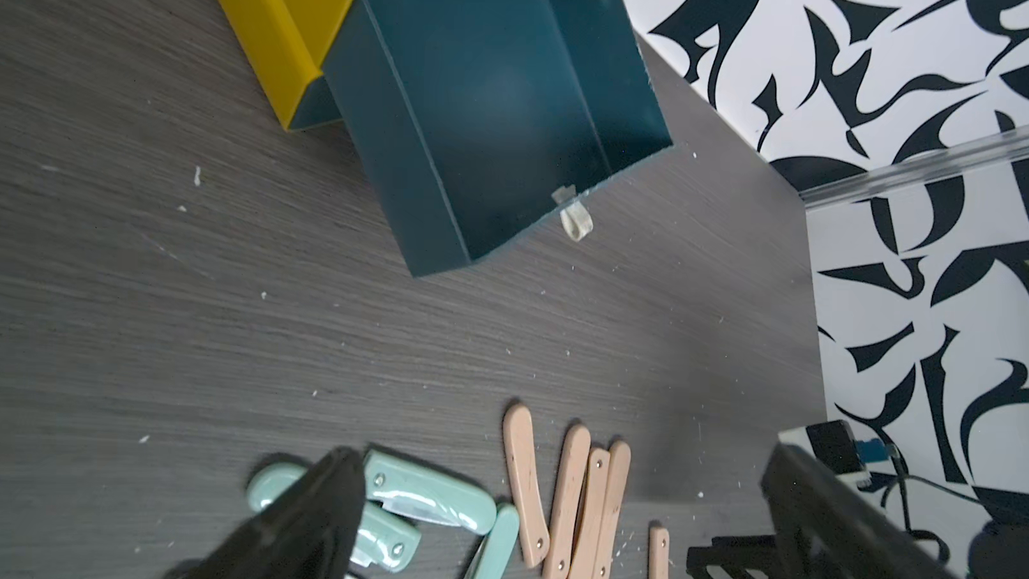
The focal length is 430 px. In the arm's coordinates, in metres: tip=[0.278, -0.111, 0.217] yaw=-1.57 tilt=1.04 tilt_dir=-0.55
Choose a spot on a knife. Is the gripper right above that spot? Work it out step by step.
Knife: at (416, 493)
Where the gripper would land: (313, 431)
Offset right in the image ≈ 0.062 m
Offset up in the image ≈ -0.034 m
Image right, in the arm's axes = (cos(yaw), sin(yaw)) = (cos(-1.57), sin(-1.57)) = (0.001, -1.000)
Image up, in the arm's axes = (-sin(yaw), cos(yaw)) = (1.000, 0.001)
Move = offset right × image right + offset up × image up = 0.062 × (0.001, -1.000) + (-0.034) × (1.000, 0.001) = (-0.034, -0.062) m
New position = tip + move = (0.278, -0.111) + (-0.034, -0.062) = (0.244, -0.173) m
Length of the move = √((-0.034)² + (-0.062)²) = 0.071 m
Lined up (within 0.02 m)? 0.071 ≥ 0.02, so no
